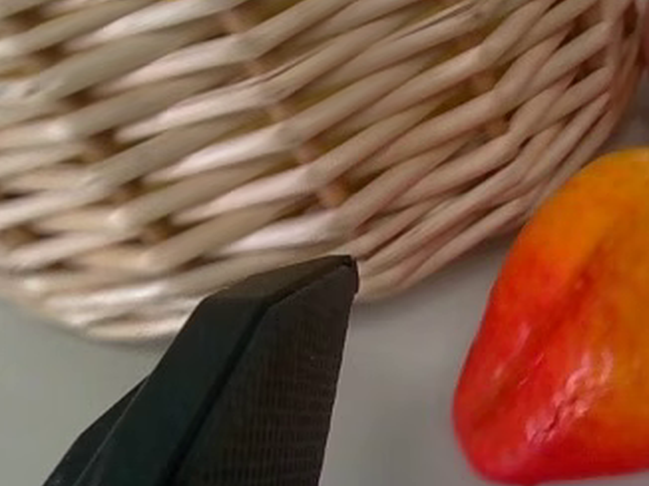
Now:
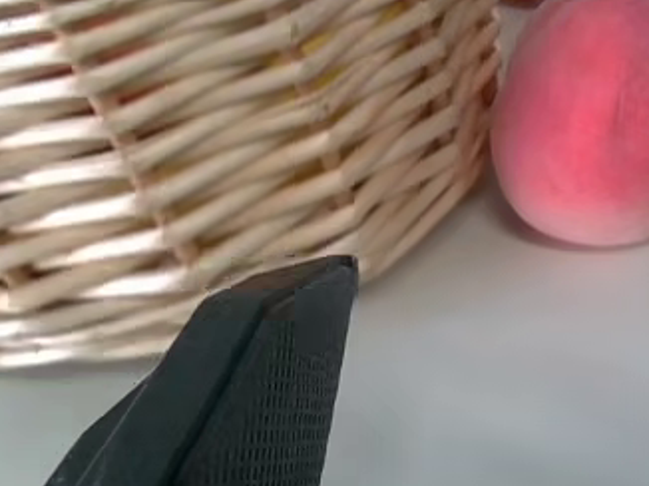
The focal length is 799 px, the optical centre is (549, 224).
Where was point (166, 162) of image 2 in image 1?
[307, 89]
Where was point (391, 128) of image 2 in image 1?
[541, 46]
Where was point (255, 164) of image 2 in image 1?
[401, 89]
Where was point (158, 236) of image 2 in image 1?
[301, 177]
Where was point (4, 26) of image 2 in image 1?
out of view
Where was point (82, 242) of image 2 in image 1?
[222, 188]
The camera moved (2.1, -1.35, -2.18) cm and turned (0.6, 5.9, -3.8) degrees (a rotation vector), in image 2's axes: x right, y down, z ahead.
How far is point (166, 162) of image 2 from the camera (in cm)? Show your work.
In image 1: (307, 89)
Lens distortion: small
With the camera's turn undone = (307, 89) rotated by (-0.6, -5.9, 3.8) degrees = (224, 74)
Parallax in y = 74 - 162 = -88 px
Pixels from centre = 74 - 224 = -150 px
Depth = (focal length * move down - pixels from centre * move ahead) / parallax = (799 * (-1.35) - (-150) * (-2.18)) / (-88) = (-1078.65 - 327) / (-88) = -1405.65 / (-88) = 16.0 cm
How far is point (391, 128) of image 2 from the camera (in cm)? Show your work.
In image 1: (541, 46)
Lens distortion: small
With the camera's turn undone = (541, 46) rotated by (-0.6, -5.9, 3.8) degrees = (470, 51)
Parallax in x = 470 - 391 = 79 px
Pixels from centre = 470 - 549 = -79 px
Depth = (focal length * move right - pixels from centre * move ahead) / parallax = (799 * 2.1 - (-79) * (-2.18)) / 79 = (1677.9 - 172.22) / 79 = 1505.68 / 79 = 19.1 cm
